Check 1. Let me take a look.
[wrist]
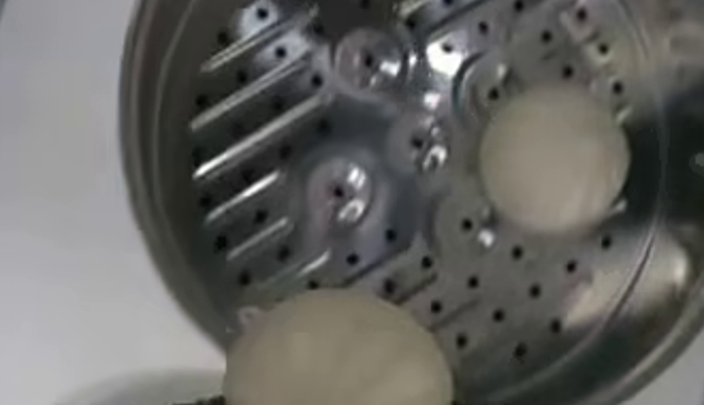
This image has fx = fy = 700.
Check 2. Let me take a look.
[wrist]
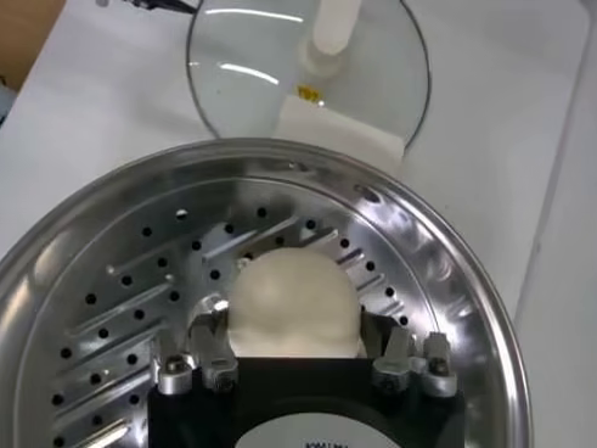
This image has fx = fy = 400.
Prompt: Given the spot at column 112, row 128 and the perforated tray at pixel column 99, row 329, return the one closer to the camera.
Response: The perforated tray at pixel column 99, row 329.

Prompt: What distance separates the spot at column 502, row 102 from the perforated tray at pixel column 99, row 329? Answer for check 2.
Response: Approximately 517 mm.

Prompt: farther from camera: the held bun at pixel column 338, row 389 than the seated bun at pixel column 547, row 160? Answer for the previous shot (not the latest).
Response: No.

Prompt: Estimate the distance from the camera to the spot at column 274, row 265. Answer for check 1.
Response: Approximately 369 mm.

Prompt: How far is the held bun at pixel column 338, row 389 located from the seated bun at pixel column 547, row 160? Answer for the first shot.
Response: Approximately 194 mm.

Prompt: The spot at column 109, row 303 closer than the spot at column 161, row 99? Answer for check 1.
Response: No.

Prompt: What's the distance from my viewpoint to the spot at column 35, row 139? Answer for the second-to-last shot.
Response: Approximately 501 mm.

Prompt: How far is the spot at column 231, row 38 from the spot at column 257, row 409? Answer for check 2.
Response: Approximately 420 mm.

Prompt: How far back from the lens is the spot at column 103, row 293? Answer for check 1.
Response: Approximately 492 mm.

